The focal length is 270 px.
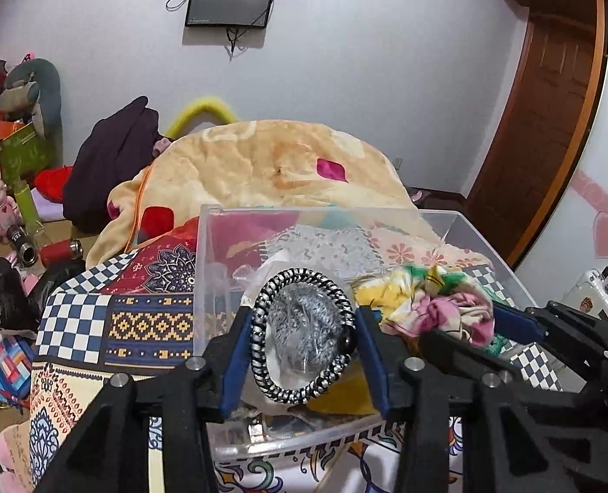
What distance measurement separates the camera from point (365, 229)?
0.237 meters

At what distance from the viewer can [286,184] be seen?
0.604 m

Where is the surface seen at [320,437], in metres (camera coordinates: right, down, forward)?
(0.006, 0.076, 0.086)

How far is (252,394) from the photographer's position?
5.04 inches

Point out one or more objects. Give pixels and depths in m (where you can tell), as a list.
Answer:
- clear plastic bin [202,269]
- patterned quilt [141,326]: 0.181 m
- black-and-white braided hair tie [262,313]
- peach blanket [271,165]: 0.644 m
- wooden door [540,139]

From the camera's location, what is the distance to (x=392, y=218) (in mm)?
240

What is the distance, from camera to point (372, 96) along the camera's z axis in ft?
4.553

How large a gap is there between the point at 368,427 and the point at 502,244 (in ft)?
7.375

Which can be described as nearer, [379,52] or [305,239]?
[305,239]

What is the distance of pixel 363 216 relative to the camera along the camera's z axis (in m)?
0.229

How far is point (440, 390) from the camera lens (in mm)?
61

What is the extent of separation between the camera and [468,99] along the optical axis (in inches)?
59.06

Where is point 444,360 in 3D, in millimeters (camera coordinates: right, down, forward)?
(63, 51, 100)

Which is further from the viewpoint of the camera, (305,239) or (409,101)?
(409,101)

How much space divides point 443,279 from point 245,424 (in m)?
0.148

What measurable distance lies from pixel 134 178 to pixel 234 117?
2.988ft

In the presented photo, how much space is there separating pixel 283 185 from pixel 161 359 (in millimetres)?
494

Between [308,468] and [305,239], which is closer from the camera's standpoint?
[308,468]
